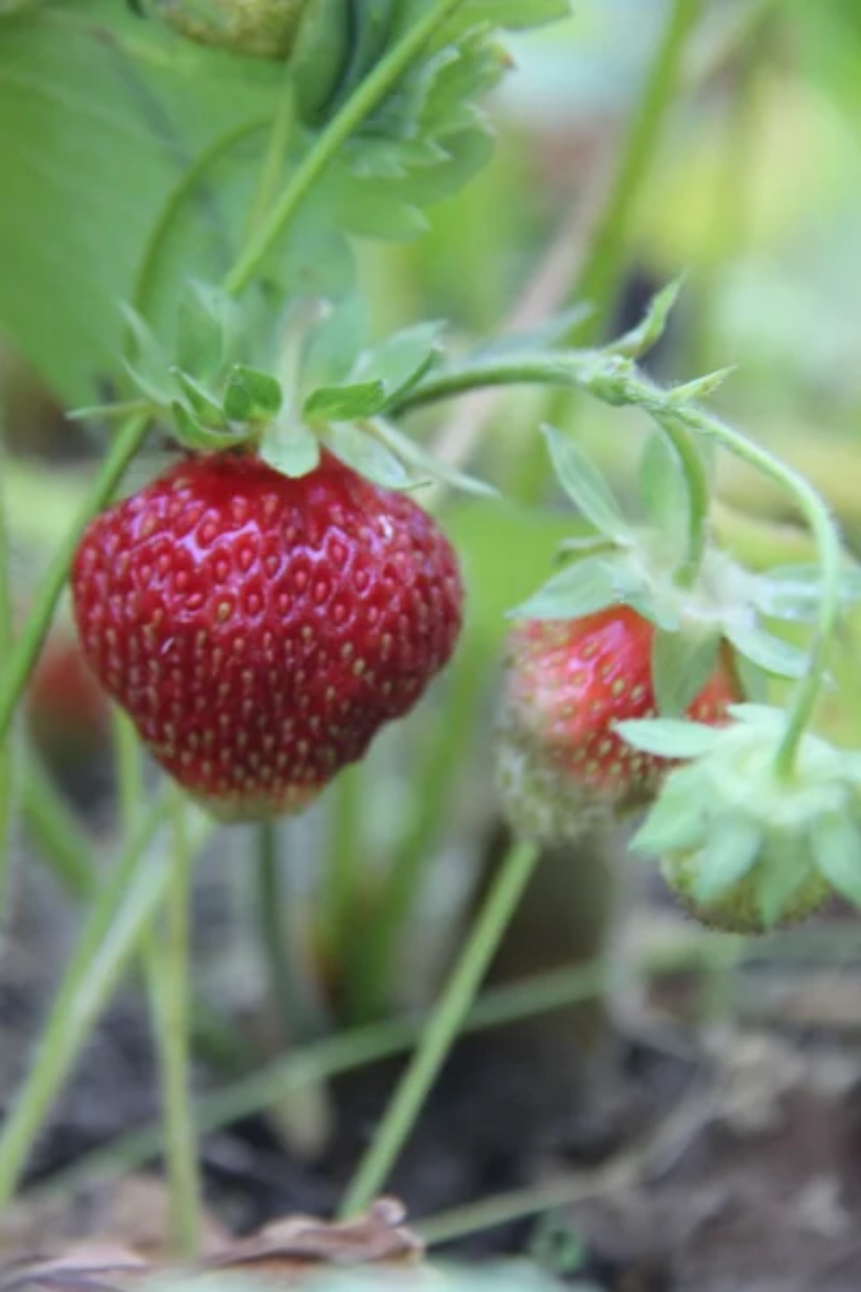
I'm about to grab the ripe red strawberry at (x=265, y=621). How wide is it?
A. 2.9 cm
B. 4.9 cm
A
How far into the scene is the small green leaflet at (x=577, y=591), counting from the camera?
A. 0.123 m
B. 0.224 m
B
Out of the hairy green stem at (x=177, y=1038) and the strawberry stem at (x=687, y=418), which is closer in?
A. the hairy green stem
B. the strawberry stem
B
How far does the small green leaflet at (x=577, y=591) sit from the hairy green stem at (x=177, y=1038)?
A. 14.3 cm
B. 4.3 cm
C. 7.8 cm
C
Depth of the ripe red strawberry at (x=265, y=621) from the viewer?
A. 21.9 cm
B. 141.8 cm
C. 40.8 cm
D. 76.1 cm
A
